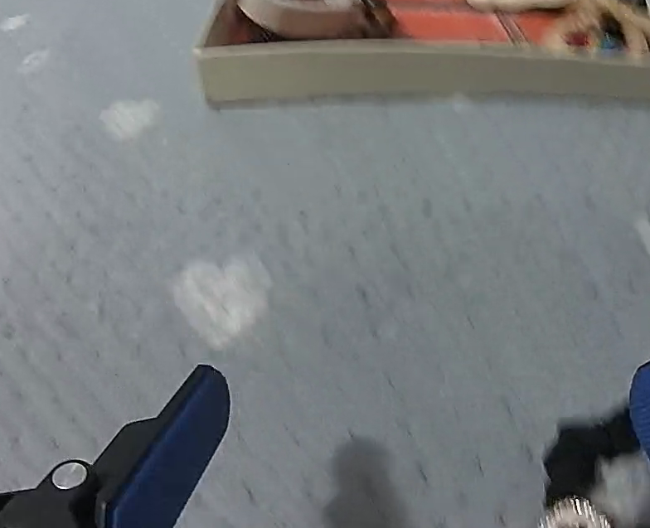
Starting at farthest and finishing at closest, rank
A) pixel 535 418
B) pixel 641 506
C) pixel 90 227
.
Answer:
1. pixel 90 227
2. pixel 535 418
3. pixel 641 506

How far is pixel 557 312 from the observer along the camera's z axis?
7.05 inches

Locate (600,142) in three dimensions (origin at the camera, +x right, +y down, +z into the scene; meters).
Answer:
(0.147, -0.065, 0.242)

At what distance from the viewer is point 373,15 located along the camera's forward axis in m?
0.302

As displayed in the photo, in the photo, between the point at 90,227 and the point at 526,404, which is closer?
the point at 526,404

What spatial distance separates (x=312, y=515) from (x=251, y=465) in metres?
0.025

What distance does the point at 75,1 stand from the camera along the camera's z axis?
0.431 metres

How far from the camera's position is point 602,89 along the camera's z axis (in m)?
0.260

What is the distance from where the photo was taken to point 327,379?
0.171m

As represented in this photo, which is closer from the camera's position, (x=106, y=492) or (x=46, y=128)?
(x=106, y=492)

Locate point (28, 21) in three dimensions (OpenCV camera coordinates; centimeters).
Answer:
(-31.2, -22.9, 41.1)

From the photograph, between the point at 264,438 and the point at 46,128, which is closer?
the point at 264,438

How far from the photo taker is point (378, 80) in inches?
10.42

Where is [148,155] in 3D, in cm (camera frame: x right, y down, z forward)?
(-9.4, -5.4, 25.3)

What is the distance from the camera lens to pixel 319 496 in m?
0.145

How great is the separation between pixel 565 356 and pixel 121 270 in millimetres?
178

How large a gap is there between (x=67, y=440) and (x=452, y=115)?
237mm

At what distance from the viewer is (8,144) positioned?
271 mm

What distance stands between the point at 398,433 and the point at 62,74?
0.333m

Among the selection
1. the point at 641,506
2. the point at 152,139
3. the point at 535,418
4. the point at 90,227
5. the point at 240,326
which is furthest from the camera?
the point at 152,139

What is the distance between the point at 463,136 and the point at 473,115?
2.1 cm

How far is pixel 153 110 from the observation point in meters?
0.281

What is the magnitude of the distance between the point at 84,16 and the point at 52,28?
0.108 ft
